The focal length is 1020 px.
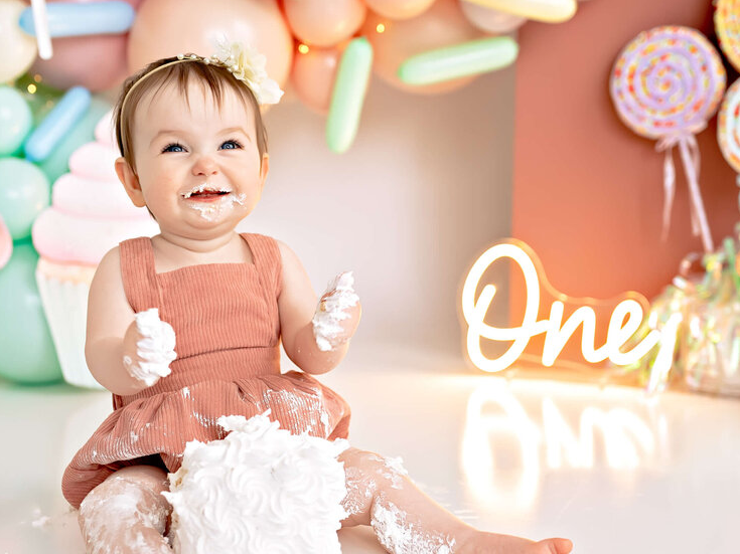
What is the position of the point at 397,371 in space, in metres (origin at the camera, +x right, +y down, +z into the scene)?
(0.07, 0.24, 2.63)

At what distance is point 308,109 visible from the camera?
9.55 ft

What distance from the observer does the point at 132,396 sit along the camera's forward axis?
61.2 inches

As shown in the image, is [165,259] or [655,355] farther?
[655,355]

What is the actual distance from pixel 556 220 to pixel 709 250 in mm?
363

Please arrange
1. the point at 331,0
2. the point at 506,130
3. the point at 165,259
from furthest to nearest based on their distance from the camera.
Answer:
1. the point at 506,130
2. the point at 331,0
3. the point at 165,259

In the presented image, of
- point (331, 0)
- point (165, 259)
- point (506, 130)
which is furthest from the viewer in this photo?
point (506, 130)

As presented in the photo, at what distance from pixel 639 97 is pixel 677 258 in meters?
0.40

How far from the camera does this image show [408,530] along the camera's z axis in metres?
1.40

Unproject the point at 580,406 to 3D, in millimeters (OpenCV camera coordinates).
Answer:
(463, 287, 2279)

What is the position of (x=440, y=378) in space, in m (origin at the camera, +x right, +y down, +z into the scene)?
(0.18, 0.25, 2.56)

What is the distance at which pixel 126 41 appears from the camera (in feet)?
7.83

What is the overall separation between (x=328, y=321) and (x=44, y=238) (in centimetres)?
109

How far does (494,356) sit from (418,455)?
0.98 meters

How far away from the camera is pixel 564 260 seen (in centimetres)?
257

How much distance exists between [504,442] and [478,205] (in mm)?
1129

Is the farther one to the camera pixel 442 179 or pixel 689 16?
pixel 442 179

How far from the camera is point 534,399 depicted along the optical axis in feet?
7.66

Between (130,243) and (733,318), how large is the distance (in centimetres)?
141

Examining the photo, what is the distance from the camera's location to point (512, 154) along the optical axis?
289 cm

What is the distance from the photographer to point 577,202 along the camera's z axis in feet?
8.35

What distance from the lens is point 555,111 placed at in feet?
8.32
